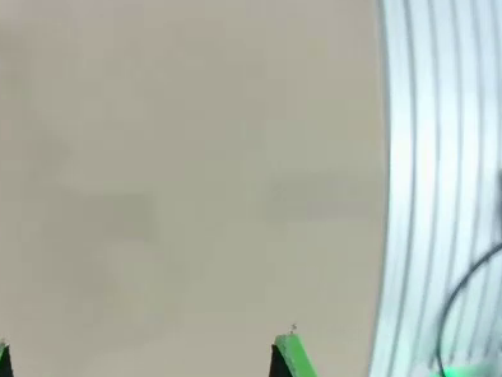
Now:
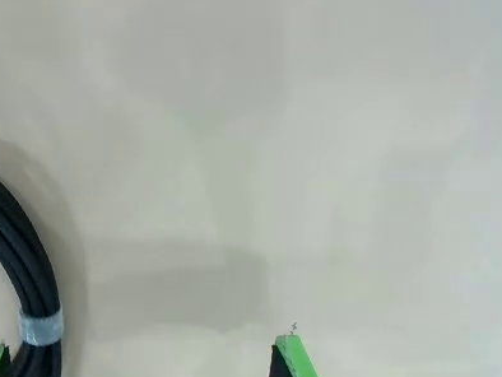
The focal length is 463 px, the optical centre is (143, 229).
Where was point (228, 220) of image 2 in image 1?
[47, 29]
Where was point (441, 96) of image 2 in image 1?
out of view
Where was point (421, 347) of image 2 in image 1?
[219, 109]
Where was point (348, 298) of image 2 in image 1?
[139, 70]
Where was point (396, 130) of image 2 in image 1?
out of view
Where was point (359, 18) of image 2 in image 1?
out of view
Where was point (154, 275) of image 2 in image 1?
[10, 70]
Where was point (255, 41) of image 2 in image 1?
out of view
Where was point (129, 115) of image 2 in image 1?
out of view
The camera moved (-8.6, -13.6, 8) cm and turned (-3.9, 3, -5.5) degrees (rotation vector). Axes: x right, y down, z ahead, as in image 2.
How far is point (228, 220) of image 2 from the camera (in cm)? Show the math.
In image 1: (47, 29)
Lens distortion: too large to triangulate
Depth ≈ 15.8 cm
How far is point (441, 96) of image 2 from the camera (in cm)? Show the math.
In image 1: out of view, so can't triangulate
Depth ≈ 14.1 cm
